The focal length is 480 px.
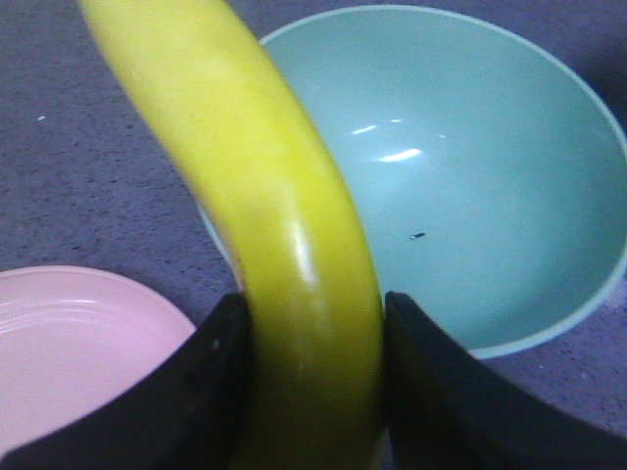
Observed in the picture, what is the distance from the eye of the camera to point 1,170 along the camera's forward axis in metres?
0.303

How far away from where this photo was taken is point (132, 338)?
24.9 centimetres

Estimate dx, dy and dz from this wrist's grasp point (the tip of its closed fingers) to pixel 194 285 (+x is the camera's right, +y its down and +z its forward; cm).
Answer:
(-6.8, 0.7, 16.0)

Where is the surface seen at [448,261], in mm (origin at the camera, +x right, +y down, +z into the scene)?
(79, 27, 286)

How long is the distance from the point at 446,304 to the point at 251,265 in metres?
0.192

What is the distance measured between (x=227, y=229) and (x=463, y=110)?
0.238 meters

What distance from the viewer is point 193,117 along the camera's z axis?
4.12 inches

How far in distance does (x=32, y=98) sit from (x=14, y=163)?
0.056m

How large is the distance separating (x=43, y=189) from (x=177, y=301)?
4.50 inches

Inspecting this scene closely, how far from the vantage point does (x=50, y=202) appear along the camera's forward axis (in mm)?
295

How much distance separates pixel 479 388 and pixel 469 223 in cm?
23.7

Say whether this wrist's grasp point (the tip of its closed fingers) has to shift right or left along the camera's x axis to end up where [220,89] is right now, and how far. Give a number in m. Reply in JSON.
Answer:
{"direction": "left", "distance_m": 0.020}

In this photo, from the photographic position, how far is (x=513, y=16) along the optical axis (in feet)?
1.457

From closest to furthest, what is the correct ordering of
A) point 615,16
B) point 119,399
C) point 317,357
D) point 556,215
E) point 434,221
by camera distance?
point 119,399, point 317,357, point 556,215, point 434,221, point 615,16

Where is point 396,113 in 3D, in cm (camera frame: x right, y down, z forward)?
(5.4, -6.7, 31.6)

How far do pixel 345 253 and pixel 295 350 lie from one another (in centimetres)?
2.2

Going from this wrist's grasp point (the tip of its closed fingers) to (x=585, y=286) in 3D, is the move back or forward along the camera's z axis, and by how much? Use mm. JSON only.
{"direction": "forward", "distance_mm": 87}

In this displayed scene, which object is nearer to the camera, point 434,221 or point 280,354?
point 280,354

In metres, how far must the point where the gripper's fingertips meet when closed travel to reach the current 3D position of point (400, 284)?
0.171

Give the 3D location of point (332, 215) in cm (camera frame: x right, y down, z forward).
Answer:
(0.4, 0.0, 10.1)

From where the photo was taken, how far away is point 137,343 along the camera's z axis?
24.8 centimetres

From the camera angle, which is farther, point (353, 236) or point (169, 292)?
point (169, 292)

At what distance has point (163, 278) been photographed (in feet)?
0.908

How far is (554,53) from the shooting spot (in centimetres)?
42.0

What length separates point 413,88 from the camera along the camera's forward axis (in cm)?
30.6

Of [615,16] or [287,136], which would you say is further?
[615,16]

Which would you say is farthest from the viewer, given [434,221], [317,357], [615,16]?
[615,16]
